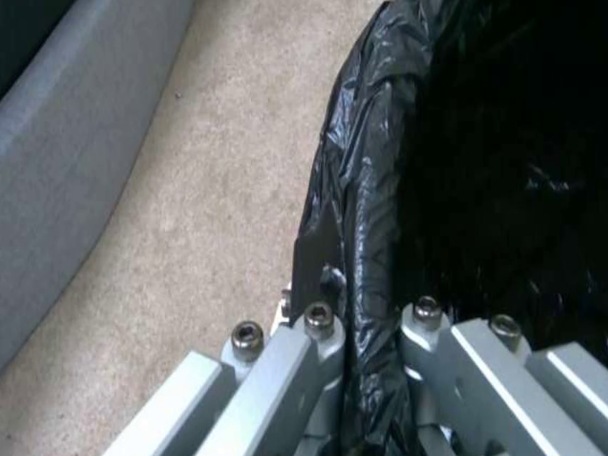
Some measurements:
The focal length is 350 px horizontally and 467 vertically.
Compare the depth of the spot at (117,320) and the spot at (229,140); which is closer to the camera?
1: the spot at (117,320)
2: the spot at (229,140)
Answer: 1
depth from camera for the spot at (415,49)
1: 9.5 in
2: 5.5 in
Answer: 2
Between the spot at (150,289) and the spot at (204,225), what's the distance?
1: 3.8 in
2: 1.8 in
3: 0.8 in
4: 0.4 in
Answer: 1
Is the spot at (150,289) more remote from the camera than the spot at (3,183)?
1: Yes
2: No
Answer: 1
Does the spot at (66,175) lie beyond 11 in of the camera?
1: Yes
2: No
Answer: 1
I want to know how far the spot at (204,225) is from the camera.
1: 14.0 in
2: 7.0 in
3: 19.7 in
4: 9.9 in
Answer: 3
